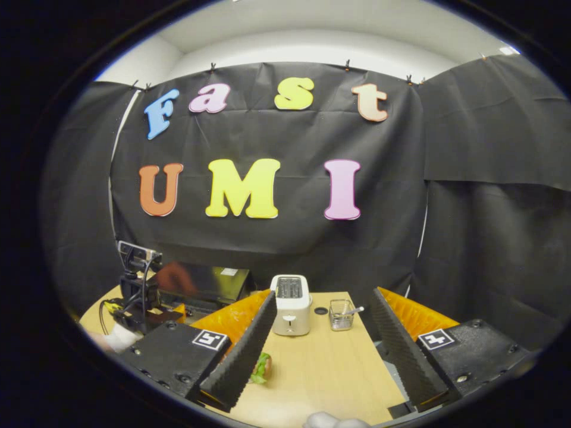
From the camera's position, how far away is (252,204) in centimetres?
86.9

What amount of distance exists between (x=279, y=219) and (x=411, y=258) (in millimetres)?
722

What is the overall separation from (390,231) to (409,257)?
0.214 meters

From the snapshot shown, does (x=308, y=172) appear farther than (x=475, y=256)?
Yes

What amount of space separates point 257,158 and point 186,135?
45.5 centimetres

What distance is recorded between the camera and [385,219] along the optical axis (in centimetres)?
82.4

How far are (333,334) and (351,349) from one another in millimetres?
98

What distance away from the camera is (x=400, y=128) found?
79.5 centimetres

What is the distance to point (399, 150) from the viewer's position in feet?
2.667

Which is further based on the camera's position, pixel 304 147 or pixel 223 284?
pixel 304 147

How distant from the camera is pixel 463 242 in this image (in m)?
0.517

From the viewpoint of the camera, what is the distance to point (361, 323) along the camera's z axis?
1.733 ft

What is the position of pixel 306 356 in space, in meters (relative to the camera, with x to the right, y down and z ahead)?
(0.035, 0.462, 0.401)

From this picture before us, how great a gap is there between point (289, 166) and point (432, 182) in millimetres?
731

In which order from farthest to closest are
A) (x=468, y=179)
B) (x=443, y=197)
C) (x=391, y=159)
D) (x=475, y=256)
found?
1. (x=391, y=159)
2. (x=443, y=197)
3. (x=468, y=179)
4. (x=475, y=256)

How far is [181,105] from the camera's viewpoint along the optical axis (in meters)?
0.834

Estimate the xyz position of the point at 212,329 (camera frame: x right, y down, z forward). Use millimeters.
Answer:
(-46, 73, 85)

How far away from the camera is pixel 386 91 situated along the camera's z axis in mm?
792

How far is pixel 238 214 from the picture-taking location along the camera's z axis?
2.854 ft

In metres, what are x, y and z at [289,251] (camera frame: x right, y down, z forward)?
(0.015, 0.193, 0.849)

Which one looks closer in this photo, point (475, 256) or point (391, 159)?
point (475, 256)

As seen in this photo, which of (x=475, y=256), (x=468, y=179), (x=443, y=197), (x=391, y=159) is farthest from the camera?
(x=391, y=159)

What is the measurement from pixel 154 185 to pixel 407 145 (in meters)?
1.377
